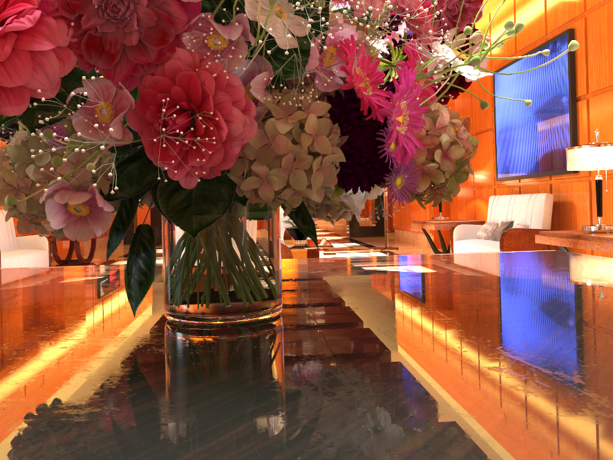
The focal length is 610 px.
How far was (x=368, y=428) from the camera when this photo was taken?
36cm

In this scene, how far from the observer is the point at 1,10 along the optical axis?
1.57 ft

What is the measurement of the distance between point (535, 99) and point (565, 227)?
1.52 metres

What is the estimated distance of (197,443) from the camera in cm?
35

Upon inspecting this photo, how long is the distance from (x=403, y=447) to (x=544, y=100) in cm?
705

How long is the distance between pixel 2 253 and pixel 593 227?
254 inches

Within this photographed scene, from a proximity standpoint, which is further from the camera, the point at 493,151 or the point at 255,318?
the point at 493,151

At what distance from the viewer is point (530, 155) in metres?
7.13

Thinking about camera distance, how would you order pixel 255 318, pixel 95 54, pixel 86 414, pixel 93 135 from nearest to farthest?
1. pixel 86 414
2. pixel 95 54
3. pixel 93 135
4. pixel 255 318

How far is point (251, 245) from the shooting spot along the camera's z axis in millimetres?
683

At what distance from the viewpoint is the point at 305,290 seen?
0.94 metres

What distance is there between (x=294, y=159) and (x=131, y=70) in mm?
164

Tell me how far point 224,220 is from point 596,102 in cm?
609

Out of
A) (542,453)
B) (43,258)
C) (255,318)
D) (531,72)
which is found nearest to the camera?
(542,453)

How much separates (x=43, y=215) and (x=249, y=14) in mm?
272

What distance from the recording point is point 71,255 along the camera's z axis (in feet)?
33.1

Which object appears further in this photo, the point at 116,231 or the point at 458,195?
the point at 458,195

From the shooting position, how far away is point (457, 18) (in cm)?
70

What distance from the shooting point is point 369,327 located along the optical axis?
2.14ft

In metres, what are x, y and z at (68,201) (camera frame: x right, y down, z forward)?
(-0.20, -0.02, 0.51)

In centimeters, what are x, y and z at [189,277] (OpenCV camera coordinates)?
(-13, 5, 68)

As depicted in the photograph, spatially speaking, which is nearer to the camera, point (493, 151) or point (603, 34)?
point (603, 34)

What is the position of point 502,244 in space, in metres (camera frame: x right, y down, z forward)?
(1.99, 0.15, 6.30)
